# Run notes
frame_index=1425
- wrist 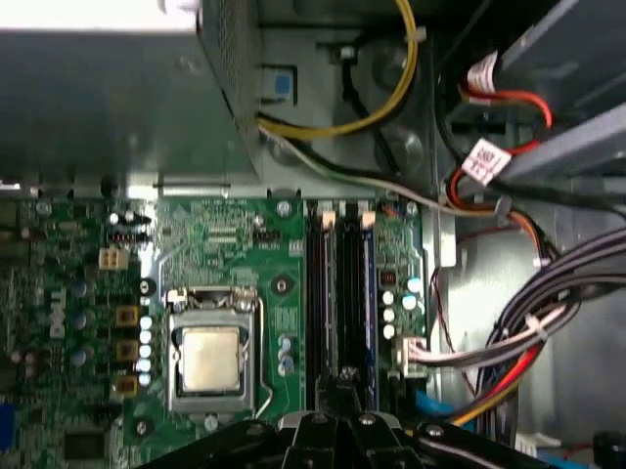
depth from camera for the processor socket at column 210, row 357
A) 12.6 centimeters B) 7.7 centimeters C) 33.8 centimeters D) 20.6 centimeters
D)
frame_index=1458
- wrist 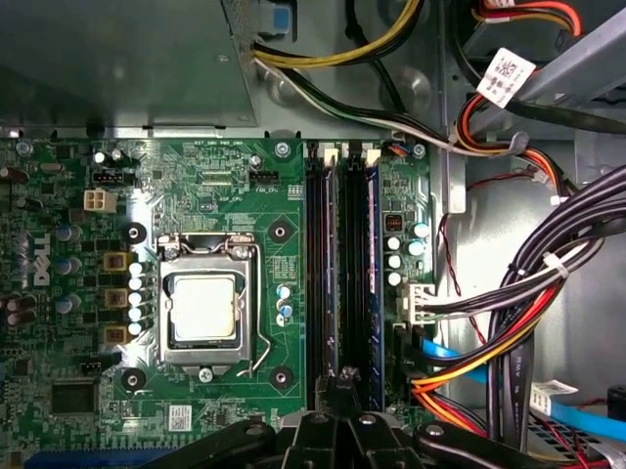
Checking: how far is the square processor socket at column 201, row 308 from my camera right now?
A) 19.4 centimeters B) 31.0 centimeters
A)
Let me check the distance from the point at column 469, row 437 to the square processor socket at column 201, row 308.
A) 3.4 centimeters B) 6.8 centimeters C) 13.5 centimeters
C)
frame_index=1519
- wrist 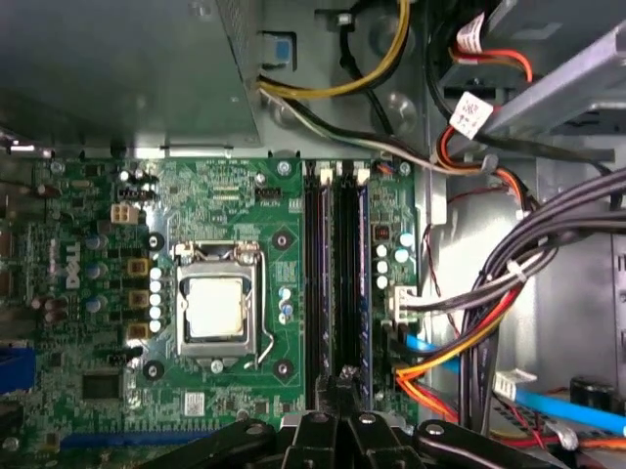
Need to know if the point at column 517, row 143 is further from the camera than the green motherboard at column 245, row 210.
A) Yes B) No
B)
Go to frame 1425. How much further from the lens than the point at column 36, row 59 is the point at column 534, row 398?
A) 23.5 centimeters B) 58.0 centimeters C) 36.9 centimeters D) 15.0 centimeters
D)
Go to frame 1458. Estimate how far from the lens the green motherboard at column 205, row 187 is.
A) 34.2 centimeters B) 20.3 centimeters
B)
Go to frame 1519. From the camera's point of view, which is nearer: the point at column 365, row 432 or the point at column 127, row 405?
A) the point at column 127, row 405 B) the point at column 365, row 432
B)
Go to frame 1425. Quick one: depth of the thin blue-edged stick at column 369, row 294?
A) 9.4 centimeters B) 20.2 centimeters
B)
